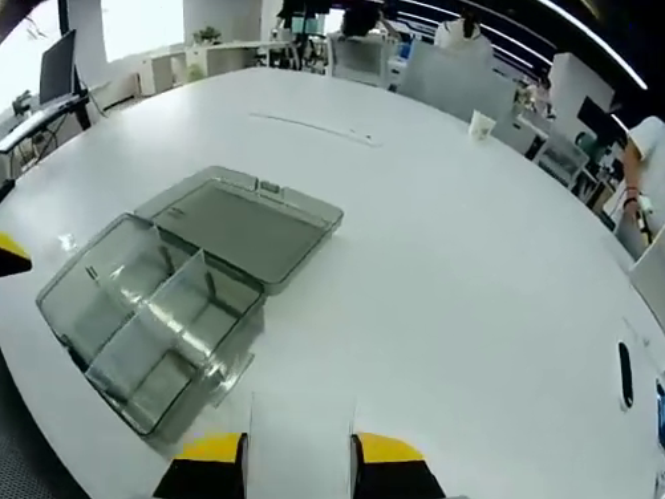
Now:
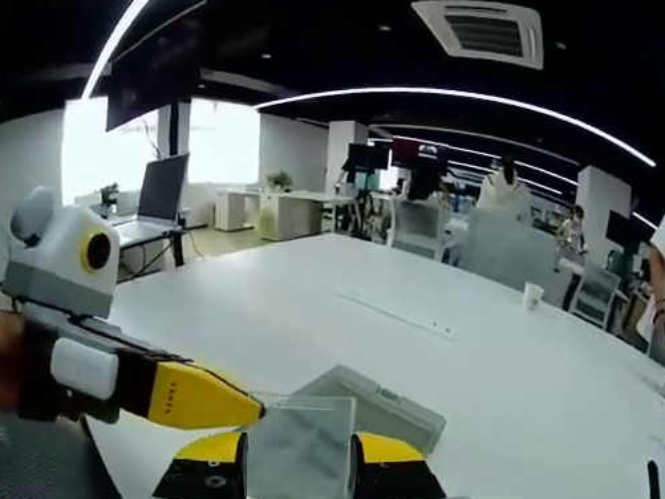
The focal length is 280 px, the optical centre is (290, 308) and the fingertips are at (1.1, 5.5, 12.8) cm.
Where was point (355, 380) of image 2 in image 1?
[230, 178]
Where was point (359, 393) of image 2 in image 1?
[233, 192]
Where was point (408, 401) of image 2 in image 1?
[292, 192]
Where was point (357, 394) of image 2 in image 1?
[231, 193]
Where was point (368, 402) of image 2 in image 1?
[242, 199]
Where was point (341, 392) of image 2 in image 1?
[213, 193]
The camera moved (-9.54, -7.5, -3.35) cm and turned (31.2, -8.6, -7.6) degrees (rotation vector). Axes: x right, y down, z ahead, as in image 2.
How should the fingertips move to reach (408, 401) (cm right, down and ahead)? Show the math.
In image 1: (292, 192)
Lens distortion: too large to triangulate
Depth by eye ≈ 31.2 cm
Right of the camera ≈ 14.6 cm
Down from the camera ≈ 11.5 cm
From the fingertips = (right, down, depth) - fingertips = (14.6, 11.5, 31.2) - (1.1, 5.5, 12.8) = (13.5, 6.0, 18.4) cm
Between the fingers? no
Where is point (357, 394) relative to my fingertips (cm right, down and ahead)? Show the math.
In image 1: (231, 193)
Lens distortion: too large to triangulate
Depth by eye ≈ 33.9 cm
Right of the camera ≈ 8.6 cm
Down from the camera ≈ 11.0 cm
From the fingertips = (right, down, depth) - fingertips = (8.6, 11.0, 33.9) - (1.1, 5.5, 12.8) = (7.5, 5.5, 21.1) cm
Between the fingers? no
